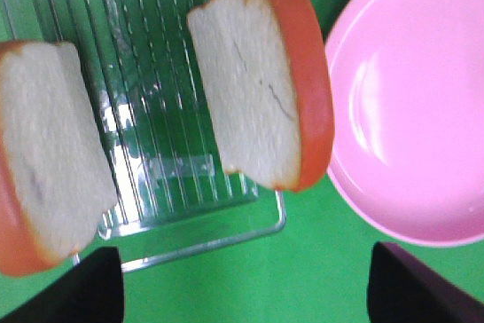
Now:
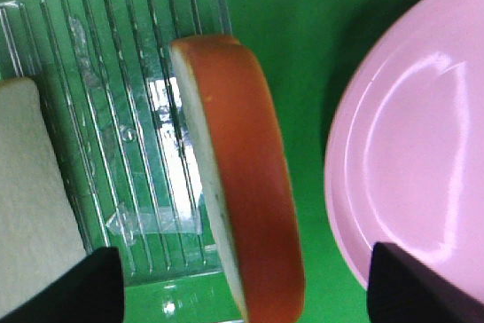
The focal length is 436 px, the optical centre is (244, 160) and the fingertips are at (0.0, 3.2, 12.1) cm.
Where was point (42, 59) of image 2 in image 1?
[81, 28]
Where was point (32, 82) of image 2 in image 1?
[74, 45]
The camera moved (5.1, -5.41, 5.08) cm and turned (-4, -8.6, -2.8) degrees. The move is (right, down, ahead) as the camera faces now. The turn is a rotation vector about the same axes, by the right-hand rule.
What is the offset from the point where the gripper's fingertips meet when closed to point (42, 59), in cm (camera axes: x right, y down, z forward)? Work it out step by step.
Same point in image 1: (81, 28)
Lens distortion: small
Without the rotation = (81, 28) rotated by (4, 8.6, 2.8) degrees = (156, -6)
Disparity in x = 156 − 42 = 114 px
Pixels from centre = 156 − 244 = -88 px
Depth = (focal length × move right − pixels from centre × move ahead) ÷ disparity = (436 × 5.1 − (-88) × 5.08) ÷ 114 = (2223.6 − (-447.04)) ÷ 114 = 2670.64 ÷ 114 = 23.4 cm
Right of the camera = (x − centre x) × depth ÷ focal length = (42 − 244) × 23.4 ÷ 436 = -10.8 cm
Down from the camera = (y − centre y) × depth ÷ focal length = (59 − 160) × 23.4 ÷ 436 = -5.4 cm
From the fingertips = (right, down, depth) − fingertips = (-10.8, -5.4, 23.4) − (0.0, 3.2, 12.1) = (-10.8, -8.6, 11.3) cm
Between the fingers? no
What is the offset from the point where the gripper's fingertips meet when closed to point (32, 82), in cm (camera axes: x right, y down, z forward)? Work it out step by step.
Same point in image 1: (74, 45)
Lens distortion: small
Without the rotation = (74, 45) rotated by (4, 8.6, 2.8) degrees = (149, 11)
Disparity in x = 149 − 32 = 117 px
Pixels from centre = 149 − 244 = -95 px
Depth = (focal length × move right − pixels from centre × move ahead) ÷ disparity = (436 × 5.1 − (-95) × 5.08) ÷ 117 = (2223.6 − (-482.6)) ÷ 117 = 2706.2 ÷ 117 = 23.1 cm
Right of the camera = (x − centre x) × depth ÷ focal length = (32 − 244) × 23.1 ÷ 436 = -11.2 cm
Down from the camera = (y − centre y) × depth ÷ focal length = (82 − 160) × 23.1 ÷ 436 = -4.1 cm
From the fingertips = (right, down, depth) − fingertips = (-11.2, -4.1, 23.1) − (0.0, 3.2, 12.1) = (-11.2, -7.3, 11.0) cm
Between the fingers? no
